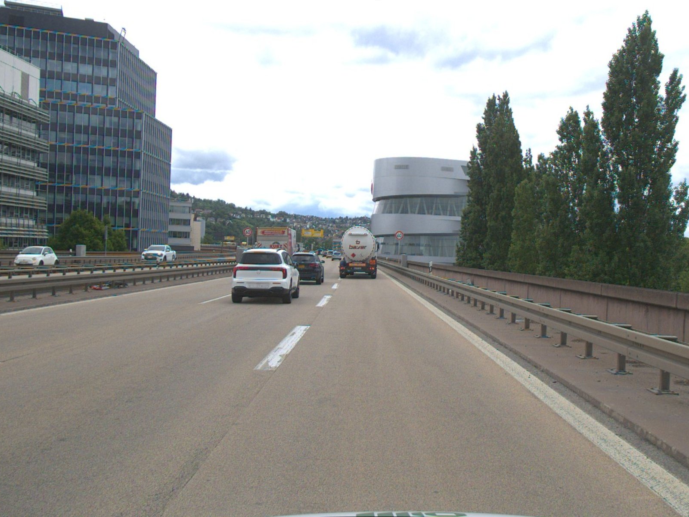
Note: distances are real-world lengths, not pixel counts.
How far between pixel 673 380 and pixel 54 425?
6.38 metres

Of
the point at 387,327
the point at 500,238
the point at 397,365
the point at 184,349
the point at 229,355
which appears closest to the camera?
the point at 397,365

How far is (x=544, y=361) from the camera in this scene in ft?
32.4

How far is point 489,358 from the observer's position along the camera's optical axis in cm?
1065

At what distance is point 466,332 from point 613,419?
767cm

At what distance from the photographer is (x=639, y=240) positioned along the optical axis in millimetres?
38906

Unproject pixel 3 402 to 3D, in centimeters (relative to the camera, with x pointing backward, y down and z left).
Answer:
(-716, 138, 342)

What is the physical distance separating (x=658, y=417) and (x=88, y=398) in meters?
5.75

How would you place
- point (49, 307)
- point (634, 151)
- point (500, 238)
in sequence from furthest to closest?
point (500, 238) > point (634, 151) > point (49, 307)

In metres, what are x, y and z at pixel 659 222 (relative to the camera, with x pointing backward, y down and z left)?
(-38.18, -1.90, -17.65)

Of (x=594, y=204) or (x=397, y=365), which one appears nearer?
(x=397, y=365)

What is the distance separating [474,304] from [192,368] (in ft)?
45.8

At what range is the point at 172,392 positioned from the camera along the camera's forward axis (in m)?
7.76

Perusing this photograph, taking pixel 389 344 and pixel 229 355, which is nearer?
pixel 229 355

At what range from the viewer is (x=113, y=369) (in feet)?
30.5

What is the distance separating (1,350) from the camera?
36.1 ft

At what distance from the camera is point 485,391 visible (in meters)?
8.01

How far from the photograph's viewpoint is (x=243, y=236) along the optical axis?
2412 inches

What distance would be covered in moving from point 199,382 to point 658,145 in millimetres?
37870

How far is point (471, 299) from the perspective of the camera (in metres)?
22.3

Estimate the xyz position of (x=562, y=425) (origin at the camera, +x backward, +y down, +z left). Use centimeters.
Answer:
(-639, 148, -202)

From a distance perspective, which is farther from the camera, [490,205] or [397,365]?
[490,205]

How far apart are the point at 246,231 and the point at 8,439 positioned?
55874mm
